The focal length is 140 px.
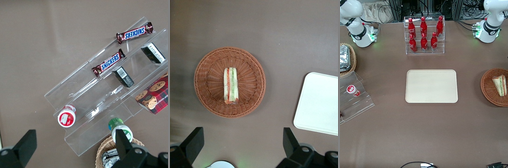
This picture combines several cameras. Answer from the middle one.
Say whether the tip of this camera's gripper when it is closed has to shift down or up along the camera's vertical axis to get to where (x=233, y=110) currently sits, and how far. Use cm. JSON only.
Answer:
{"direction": "down", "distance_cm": 6.1}

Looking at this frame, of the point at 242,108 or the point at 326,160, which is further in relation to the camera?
the point at 242,108

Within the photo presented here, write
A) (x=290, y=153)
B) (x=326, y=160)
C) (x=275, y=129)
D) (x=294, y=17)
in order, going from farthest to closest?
(x=275, y=129), (x=294, y=17), (x=290, y=153), (x=326, y=160)

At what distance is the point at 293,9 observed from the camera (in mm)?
537

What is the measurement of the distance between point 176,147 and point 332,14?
65.3cm

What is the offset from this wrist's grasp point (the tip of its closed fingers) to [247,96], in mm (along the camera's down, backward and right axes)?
(0, -433, -15)

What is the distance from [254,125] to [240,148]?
14.5cm

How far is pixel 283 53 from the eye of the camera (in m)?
0.570

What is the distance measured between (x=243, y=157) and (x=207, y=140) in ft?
0.649

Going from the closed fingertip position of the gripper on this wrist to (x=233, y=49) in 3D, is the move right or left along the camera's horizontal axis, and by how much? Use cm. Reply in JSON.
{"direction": "left", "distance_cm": 6.6}

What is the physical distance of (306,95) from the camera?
0.596 m

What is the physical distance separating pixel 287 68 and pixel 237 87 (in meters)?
0.225

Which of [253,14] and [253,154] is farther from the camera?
[253,154]

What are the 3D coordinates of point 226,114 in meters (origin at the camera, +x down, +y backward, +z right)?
(0.133, -0.580, -0.116)

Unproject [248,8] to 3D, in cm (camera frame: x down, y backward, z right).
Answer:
(-29.9, -54.3, -2.2)

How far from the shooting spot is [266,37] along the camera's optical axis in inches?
22.06

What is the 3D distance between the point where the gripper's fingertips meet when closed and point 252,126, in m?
0.496

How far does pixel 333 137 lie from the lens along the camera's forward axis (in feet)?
2.073

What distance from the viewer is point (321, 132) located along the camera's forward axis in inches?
24.67

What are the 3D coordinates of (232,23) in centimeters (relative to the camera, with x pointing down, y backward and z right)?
(-24.7, -55.5, -8.8)

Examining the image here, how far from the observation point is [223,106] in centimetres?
60.2

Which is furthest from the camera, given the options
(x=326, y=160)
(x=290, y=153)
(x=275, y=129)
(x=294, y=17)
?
(x=275, y=129)

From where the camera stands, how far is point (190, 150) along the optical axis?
4.58 inches

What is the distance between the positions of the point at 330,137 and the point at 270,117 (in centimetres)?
30.4

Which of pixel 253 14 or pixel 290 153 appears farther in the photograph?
pixel 253 14

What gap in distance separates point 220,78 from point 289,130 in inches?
19.36

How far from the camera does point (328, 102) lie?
1.968 ft
